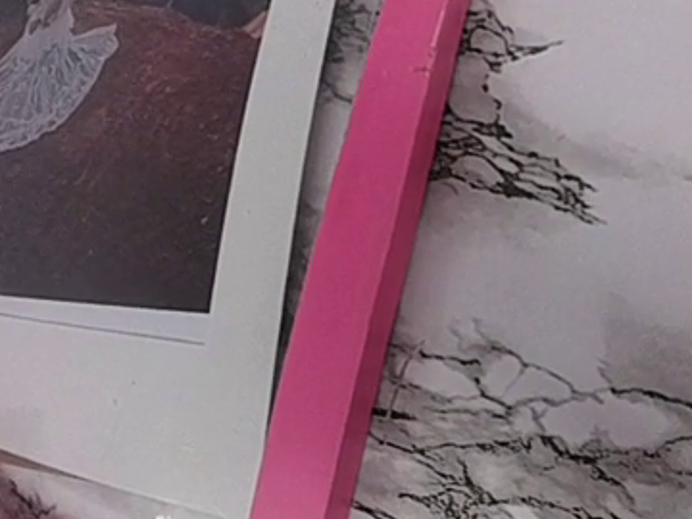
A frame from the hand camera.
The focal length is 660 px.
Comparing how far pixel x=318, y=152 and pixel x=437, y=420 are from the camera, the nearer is pixel x=437, y=420.
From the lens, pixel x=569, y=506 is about 155 millimeters away.
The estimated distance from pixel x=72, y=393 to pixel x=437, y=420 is 126 millimeters.
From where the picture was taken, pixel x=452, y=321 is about 179 millimeters away.
